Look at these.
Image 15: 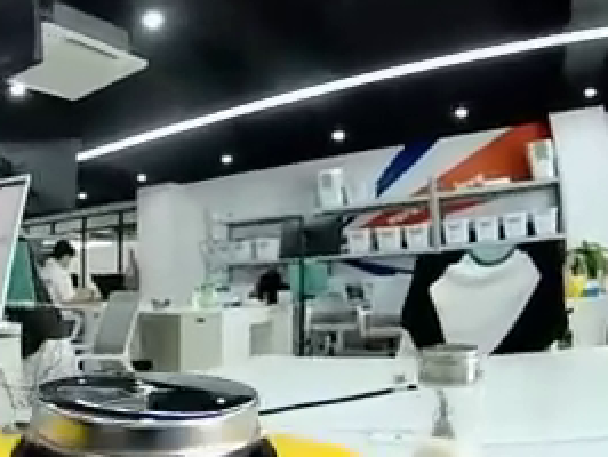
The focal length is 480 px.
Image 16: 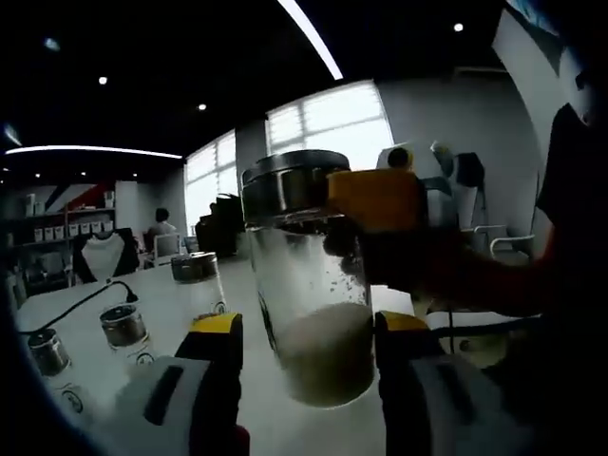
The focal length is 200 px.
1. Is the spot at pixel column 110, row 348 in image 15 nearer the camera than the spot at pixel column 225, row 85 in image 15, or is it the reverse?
spot at pixel column 110, row 348 in image 15
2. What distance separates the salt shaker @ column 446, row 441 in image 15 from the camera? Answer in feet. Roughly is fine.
1
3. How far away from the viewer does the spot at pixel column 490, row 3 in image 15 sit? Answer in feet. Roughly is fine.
11
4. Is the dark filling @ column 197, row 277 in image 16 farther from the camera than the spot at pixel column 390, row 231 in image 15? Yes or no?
No.
